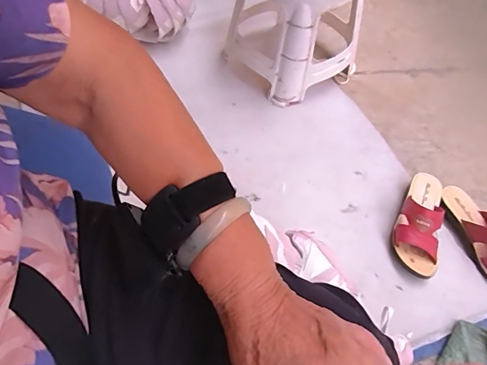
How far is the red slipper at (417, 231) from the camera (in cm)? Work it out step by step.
Edge pixels: (425, 172), (411, 272)
Physical size across the line of sight ≈ 20.3 cm
Apparent size = sqrt((425 - 411)^2 + (272 - 172)^2) = 101 px
Focal length ≈ 400 px
Distance = focal length * physical size / apparent size = 400 * 20.3 / 101 = 80.4 cm
